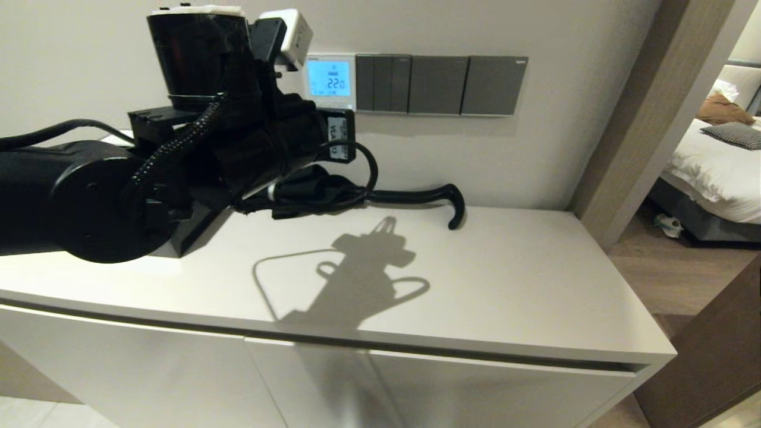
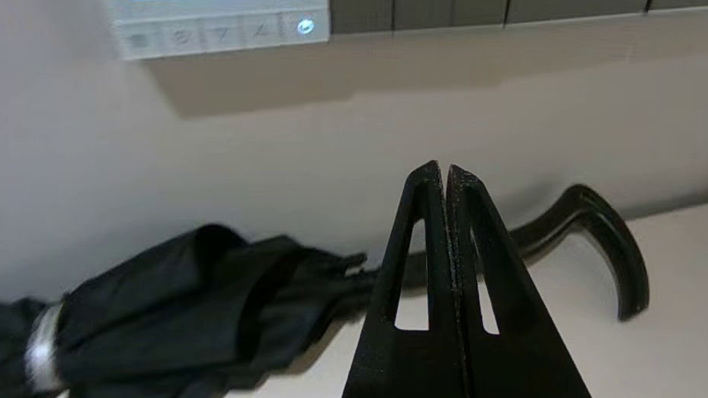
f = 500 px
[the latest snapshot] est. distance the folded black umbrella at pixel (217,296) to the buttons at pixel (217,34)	4.9 in
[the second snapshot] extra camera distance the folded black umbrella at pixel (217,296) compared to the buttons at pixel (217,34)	1.6 in
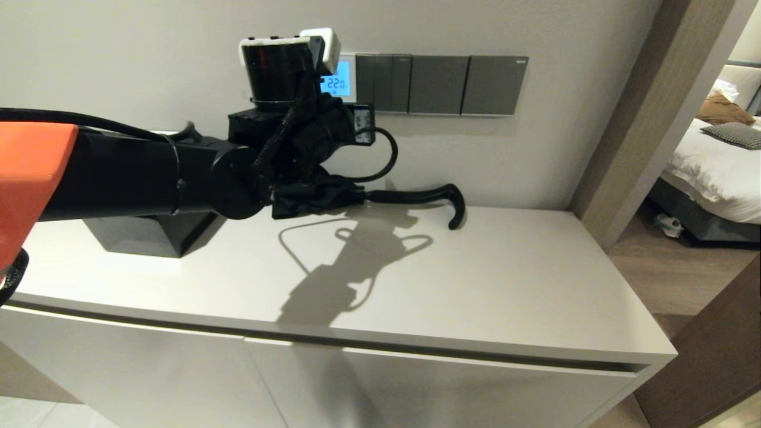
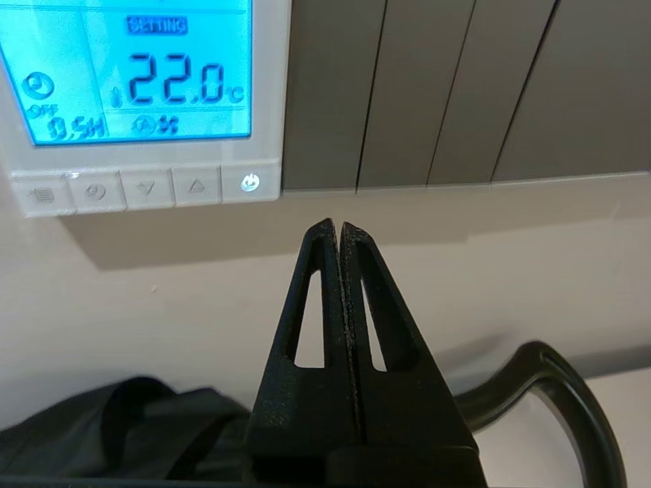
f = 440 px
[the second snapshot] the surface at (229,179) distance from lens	11.4 in
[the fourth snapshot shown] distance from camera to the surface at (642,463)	11.3 in
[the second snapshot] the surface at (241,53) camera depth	9.4 in
